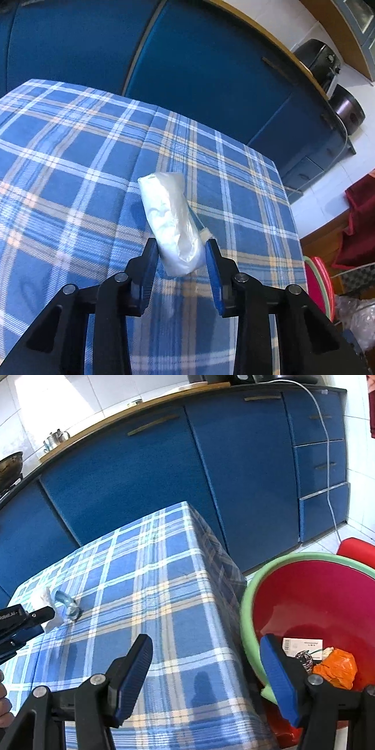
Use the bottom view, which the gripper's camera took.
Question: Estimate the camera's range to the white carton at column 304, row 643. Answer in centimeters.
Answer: around 37.1cm

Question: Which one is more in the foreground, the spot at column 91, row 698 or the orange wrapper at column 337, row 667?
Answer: the spot at column 91, row 698

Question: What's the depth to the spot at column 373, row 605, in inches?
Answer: around 9.4in

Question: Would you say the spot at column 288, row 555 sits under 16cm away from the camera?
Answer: no

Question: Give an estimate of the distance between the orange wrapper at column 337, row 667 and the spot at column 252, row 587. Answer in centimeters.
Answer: around 24.2cm

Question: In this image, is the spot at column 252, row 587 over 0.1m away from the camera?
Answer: yes

